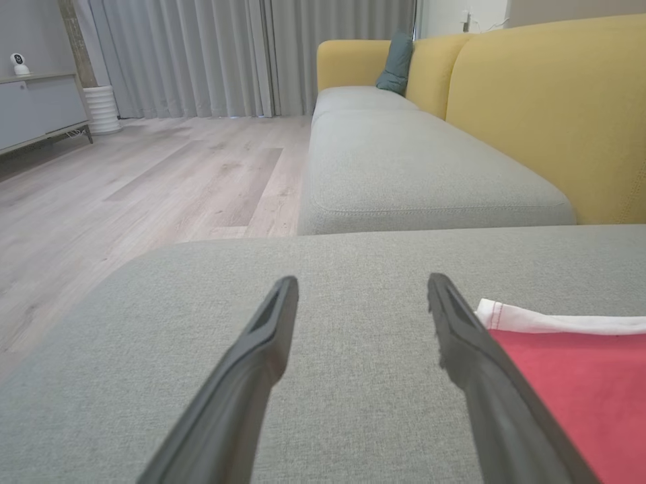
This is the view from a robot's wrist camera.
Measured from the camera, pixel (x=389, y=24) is 3197 millimeters away.
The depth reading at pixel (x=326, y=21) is 3215 millimeters.
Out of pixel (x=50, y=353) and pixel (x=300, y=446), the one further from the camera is pixel (x=50, y=353).
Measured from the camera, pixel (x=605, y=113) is 574 millimeters away.
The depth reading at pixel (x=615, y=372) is 199 millimeters.
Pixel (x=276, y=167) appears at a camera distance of 1987 millimeters.
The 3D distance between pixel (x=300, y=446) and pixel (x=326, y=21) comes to 3760 millimeters.
